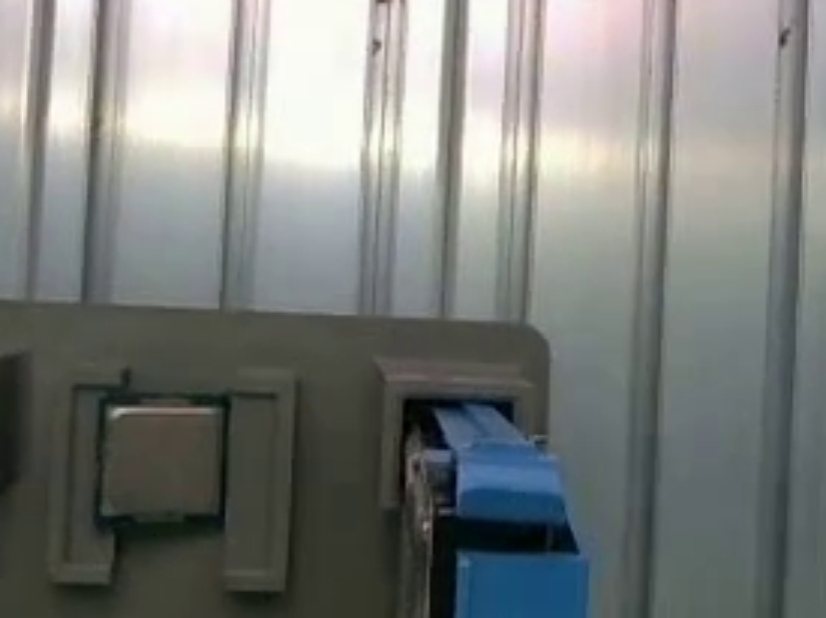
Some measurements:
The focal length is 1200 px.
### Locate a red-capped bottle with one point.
I don't see any red-capped bottle in this image.

